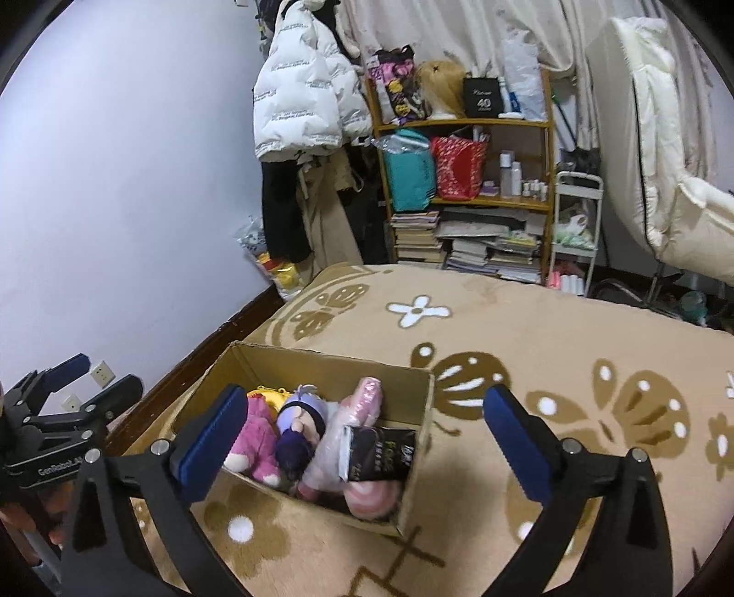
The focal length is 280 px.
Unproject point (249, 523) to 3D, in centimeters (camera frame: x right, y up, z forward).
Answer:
(-13.2, -24.8, 23.1)

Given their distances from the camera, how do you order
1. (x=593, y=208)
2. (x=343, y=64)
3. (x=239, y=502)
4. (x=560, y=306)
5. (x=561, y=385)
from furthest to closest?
1. (x=593, y=208)
2. (x=343, y=64)
3. (x=560, y=306)
4. (x=561, y=385)
5. (x=239, y=502)

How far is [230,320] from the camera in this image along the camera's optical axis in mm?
1250

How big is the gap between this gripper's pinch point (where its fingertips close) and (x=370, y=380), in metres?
0.119

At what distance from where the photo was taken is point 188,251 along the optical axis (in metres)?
0.998

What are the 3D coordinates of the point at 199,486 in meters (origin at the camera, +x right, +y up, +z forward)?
(-0.049, -0.054, 0.060)

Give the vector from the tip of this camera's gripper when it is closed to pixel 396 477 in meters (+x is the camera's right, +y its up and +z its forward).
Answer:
(0.025, -0.110, 0.078)

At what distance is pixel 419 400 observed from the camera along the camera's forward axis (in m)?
0.278

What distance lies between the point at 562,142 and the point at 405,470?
4.280 ft

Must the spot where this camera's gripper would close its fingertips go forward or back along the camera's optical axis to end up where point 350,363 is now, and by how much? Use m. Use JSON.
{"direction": "forward", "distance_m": 0.146}

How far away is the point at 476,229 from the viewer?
3.531 ft

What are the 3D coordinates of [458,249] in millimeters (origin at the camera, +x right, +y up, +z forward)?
(389, 235, 1138)

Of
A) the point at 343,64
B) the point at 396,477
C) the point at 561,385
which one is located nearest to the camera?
the point at 396,477

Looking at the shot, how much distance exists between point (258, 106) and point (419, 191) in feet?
2.226

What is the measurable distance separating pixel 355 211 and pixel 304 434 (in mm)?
1112

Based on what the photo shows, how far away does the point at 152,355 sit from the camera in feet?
3.024

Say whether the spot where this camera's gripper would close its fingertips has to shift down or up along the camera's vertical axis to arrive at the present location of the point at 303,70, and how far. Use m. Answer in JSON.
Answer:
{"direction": "up", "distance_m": 0.805}

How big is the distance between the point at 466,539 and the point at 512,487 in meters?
0.074

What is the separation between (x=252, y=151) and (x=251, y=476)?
1.338 metres

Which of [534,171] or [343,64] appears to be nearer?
[343,64]

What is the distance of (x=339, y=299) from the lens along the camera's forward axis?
1.934 ft

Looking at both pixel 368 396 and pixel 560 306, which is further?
pixel 560 306

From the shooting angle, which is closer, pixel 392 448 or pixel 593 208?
pixel 392 448

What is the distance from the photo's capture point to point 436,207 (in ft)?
3.649

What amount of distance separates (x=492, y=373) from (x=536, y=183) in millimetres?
939

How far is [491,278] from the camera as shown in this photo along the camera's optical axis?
0.552m

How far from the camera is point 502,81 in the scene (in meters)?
0.698
